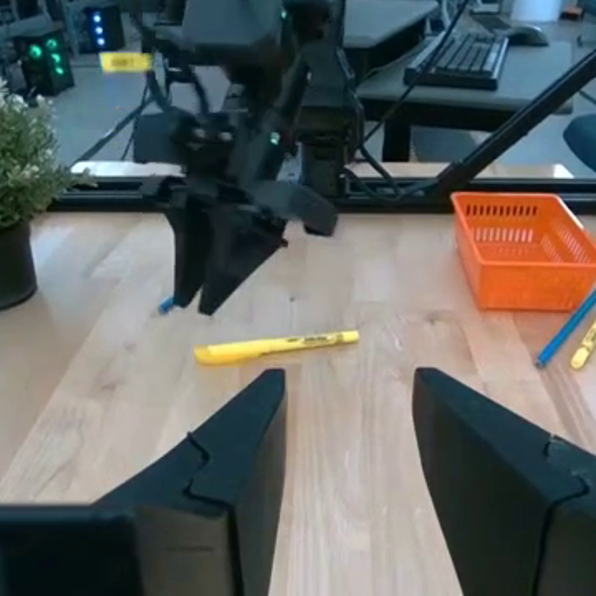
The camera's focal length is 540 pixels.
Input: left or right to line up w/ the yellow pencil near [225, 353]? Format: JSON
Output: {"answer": "left"}
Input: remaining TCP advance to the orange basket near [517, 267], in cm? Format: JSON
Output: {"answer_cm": 34.3}
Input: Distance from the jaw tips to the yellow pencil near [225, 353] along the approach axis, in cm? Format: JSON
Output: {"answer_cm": 29.6}
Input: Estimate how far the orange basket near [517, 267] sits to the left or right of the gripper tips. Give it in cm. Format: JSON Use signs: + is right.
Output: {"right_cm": 16.9}
